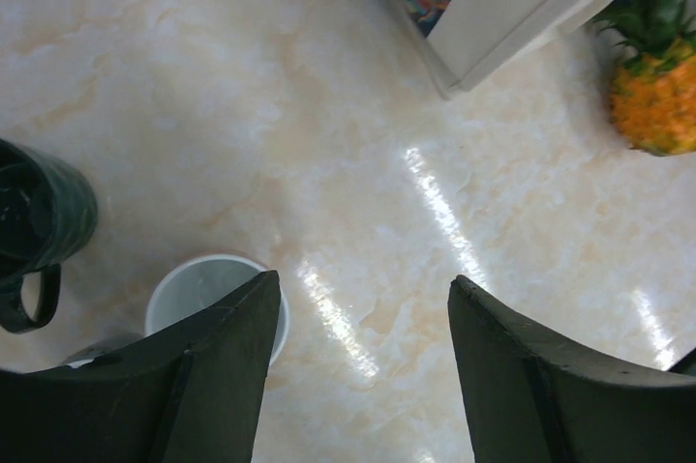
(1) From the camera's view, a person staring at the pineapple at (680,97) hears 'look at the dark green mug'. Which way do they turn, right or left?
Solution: Left.
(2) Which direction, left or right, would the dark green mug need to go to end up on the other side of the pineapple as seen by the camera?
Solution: Right.
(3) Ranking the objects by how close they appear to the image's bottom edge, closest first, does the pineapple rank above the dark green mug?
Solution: No.
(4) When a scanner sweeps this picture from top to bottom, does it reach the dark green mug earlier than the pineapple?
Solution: No.
